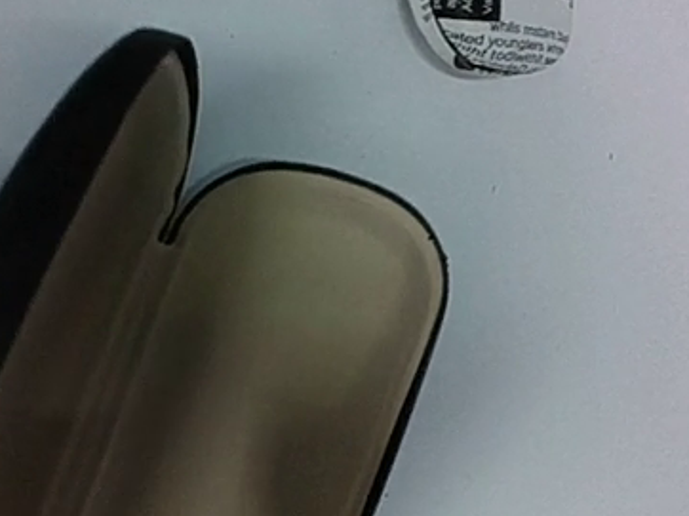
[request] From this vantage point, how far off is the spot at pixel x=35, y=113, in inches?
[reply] Approx. 4.9 in
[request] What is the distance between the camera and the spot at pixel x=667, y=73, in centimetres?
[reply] Approx. 34.7 cm
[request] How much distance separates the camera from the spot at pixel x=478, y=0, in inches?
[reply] Approx. 6.8 in
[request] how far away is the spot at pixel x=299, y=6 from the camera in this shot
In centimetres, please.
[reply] Approx. 16.8 cm
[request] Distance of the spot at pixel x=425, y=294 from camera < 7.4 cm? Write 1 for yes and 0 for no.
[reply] 0
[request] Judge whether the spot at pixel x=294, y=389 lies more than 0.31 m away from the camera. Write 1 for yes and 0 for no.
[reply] 0
